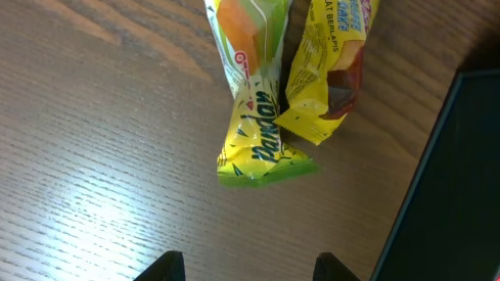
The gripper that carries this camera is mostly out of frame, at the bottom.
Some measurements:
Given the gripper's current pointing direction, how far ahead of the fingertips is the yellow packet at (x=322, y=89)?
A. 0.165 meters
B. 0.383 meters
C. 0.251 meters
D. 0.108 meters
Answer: D
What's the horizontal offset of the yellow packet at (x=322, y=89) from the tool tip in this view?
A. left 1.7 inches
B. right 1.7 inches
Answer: B
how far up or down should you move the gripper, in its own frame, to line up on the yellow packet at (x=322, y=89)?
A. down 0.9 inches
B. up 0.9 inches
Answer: B
